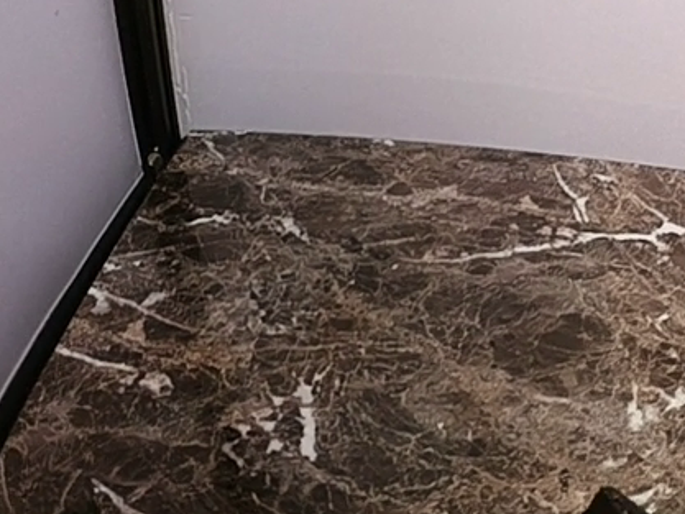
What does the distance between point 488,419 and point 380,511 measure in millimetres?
64

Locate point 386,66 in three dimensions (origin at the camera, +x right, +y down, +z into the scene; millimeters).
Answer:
(34, -146, 415)

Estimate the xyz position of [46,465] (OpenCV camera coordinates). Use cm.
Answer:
(-12.4, 8.9, 20.5)

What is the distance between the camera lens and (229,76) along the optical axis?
17.16 inches

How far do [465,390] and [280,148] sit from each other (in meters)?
0.236

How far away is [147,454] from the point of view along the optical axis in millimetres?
214

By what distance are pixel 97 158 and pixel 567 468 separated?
349mm

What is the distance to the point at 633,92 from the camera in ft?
1.303

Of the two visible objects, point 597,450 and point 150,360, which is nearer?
point 597,450

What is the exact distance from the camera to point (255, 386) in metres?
0.244

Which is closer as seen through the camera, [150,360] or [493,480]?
[493,480]

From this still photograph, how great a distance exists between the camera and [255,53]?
421mm

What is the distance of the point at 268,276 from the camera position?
0.985ft

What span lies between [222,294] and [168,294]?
30mm

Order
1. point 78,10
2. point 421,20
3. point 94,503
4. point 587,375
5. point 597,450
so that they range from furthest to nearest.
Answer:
1. point 421,20
2. point 78,10
3. point 587,375
4. point 597,450
5. point 94,503

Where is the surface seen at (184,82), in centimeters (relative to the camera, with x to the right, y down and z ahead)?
(-13.2, -14.5, 44.3)

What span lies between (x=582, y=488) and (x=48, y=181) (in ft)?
1.088

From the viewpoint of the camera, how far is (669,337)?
26.4 cm

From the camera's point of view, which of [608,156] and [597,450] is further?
[608,156]

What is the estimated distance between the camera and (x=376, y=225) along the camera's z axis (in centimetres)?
33.5

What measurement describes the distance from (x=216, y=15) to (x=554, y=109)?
277mm

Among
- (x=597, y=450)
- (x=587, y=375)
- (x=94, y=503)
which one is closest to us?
(x=94, y=503)

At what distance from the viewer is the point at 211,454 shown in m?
0.217
